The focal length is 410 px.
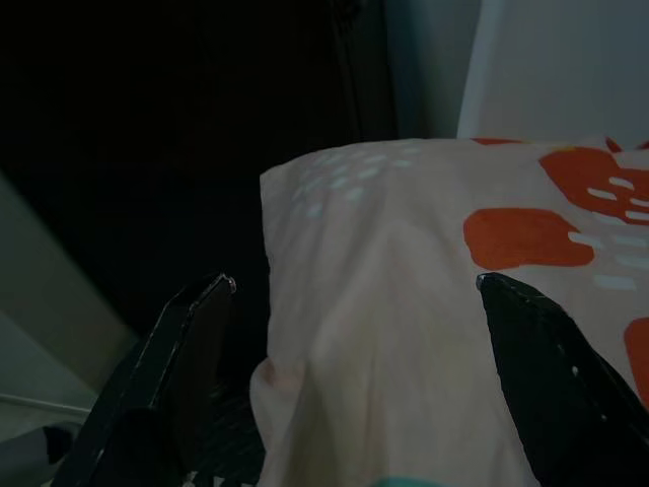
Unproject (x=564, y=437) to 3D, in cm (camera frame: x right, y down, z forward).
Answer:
(4.3, 3.6, 7.5)

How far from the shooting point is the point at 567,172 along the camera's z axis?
22.8 centimetres

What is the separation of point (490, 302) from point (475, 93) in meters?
0.354

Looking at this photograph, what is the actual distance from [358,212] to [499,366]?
0.133m

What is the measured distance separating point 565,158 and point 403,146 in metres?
0.097

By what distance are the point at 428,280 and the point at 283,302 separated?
7.5 centimetres

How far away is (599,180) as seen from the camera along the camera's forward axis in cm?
22.5

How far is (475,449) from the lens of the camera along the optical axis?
0.418 ft

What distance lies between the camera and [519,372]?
91 mm

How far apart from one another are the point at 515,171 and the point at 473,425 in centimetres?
15.0

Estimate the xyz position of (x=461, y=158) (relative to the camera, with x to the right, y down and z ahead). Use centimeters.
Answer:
(8.0, -5.0, 24.8)

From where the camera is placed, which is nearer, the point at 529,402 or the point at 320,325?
the point at 529,402

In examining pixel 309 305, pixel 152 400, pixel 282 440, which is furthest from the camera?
pixel 309 305

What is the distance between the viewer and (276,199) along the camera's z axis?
0.994 ft

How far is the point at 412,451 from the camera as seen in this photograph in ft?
0.447

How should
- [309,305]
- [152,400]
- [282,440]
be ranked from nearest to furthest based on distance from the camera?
[152,400], [282,440], [309,305]

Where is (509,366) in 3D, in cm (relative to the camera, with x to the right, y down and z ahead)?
(4.2, 2.9, 9.6)

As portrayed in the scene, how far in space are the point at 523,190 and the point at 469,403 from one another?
0.126 m

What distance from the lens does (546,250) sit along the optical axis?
179 millimetres

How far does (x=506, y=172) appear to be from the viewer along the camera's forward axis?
229 mm

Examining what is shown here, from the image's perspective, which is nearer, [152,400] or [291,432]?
[152,400]

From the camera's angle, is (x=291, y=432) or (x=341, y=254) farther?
(x=341, y=254)

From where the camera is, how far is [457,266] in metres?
0.177
